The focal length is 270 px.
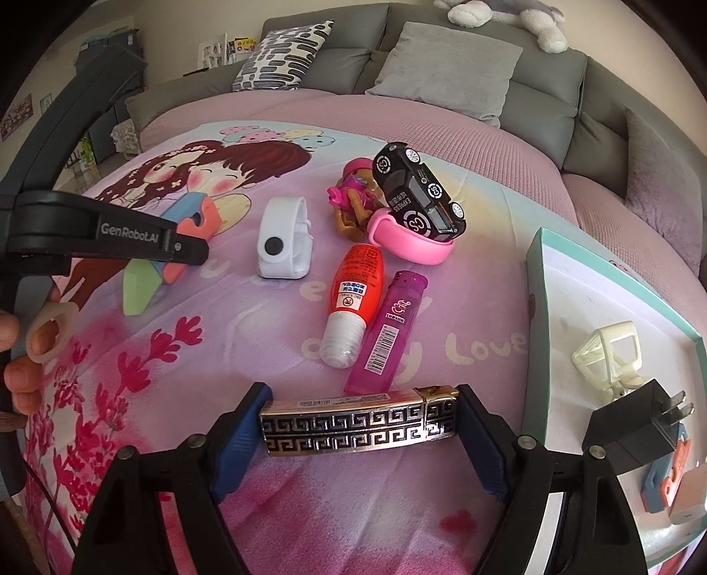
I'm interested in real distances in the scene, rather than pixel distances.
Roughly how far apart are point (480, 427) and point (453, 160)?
14.58 inches

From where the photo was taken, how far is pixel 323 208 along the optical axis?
0.667ft

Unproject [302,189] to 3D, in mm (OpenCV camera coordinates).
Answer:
(-49, -108, 219)

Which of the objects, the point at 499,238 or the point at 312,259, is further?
the point at 499,238

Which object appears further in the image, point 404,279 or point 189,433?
point 404,279

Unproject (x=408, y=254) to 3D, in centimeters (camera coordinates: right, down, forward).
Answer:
(2.9, -3.3, 15.3)

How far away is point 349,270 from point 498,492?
126mm

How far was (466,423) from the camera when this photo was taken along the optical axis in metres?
0.094

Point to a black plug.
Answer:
(636, 427)

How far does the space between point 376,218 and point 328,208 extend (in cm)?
6.9

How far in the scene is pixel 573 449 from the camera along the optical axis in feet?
0.319

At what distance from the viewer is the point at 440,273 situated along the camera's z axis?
0.170 meters

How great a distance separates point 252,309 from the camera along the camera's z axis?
14.5cm

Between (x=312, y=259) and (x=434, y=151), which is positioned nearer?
(x=312, y=259)

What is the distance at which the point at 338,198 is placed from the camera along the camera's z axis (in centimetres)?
16.6

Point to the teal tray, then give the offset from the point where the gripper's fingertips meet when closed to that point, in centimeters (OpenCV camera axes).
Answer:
(541, 283), offset (10.8, -5.4, 0.6)

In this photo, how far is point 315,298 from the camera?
15.4cm

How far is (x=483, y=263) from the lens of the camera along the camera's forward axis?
179 millimetres

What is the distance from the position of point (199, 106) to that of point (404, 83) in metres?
0.741
